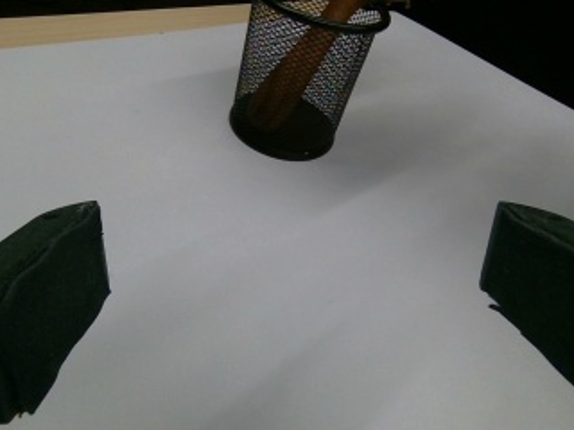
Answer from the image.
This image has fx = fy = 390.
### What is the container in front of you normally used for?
Holding pens and pencils

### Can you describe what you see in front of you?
A black mesh cup stands on a plain white surface with a brown, wooden-looking stick leaning inside it. Two dark gripper fingers come in from the left and right edges. The background beyond the surface is mostly dark, with a strip of light wood at the upper left.

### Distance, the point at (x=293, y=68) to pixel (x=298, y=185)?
0.074 m.

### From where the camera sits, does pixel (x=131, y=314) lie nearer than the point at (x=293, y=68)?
Yes.

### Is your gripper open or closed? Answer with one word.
Open

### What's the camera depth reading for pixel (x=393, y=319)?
0.209 m.

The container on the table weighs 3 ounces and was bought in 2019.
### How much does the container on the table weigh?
3 ounces

